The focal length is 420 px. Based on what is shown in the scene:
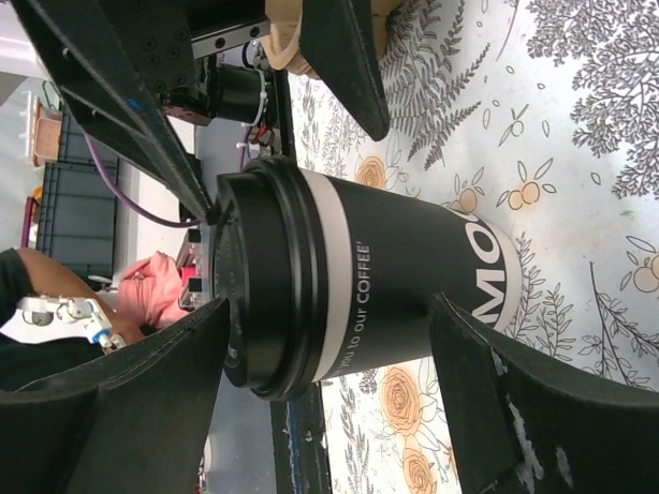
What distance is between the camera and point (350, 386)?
1.020 feet

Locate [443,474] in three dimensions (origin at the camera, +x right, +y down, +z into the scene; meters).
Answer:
(0.061, 0.121, 0.220)

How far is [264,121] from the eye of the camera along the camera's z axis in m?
0.501

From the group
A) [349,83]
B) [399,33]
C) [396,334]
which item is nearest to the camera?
[396,334]

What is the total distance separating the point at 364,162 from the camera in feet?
1.015

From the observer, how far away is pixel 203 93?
0.454m

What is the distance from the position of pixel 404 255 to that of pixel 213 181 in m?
0.703

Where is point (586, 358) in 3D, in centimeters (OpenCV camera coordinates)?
(9.8, 4.2, 15.7)

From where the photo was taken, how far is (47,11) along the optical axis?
0.425 feet

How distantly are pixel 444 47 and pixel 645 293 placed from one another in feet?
0.548

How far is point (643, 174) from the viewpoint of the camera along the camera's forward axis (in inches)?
5.66

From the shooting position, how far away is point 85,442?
0.064 metres

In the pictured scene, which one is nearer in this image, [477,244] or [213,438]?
[477,244]

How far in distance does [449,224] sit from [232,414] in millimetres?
532

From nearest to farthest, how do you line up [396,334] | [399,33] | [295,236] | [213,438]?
[295,236], [396,334], [399,33], [213,438]

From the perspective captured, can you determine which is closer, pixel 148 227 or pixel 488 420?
pixel 488 420

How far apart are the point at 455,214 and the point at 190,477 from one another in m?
0.139

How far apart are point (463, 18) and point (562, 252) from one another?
0.460 ft

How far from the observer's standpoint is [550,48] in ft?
0.586

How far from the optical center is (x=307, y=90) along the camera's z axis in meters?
0.411

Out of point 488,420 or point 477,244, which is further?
point 477,244

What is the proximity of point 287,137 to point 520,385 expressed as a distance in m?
0.419

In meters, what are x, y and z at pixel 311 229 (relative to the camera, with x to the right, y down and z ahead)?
(-0.005, -0.005, 0.128)
